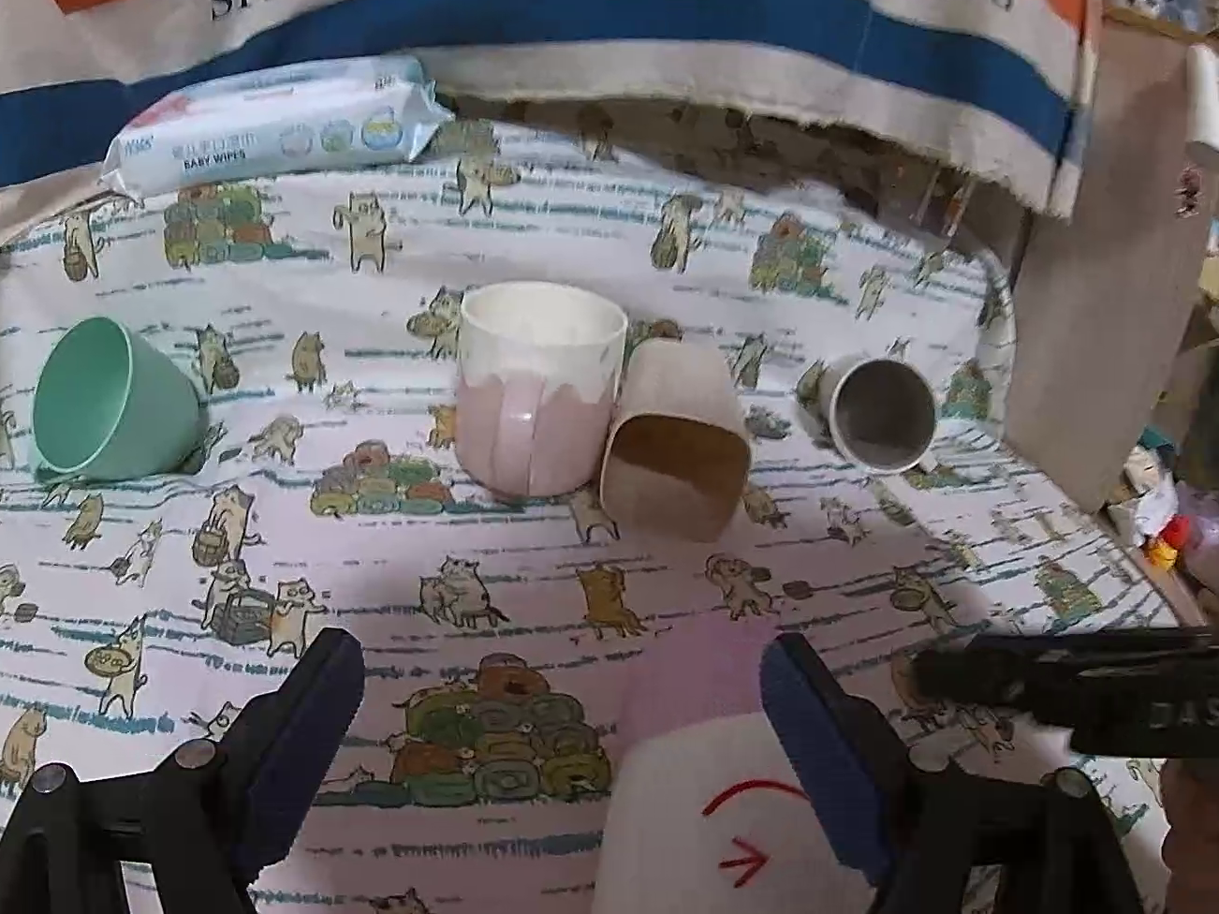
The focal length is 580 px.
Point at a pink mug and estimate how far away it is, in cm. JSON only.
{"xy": [537, 394], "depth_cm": 25.4}
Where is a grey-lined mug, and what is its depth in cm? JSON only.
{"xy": [879, 413], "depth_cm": 39.4}
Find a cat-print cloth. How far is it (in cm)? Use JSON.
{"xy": [93, 605], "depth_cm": 20.0}
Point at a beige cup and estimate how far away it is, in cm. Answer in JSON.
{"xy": [678, 441], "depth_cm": 26.8}
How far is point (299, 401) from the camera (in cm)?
33.5
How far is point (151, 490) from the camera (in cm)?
26.9
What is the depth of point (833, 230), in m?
0.373
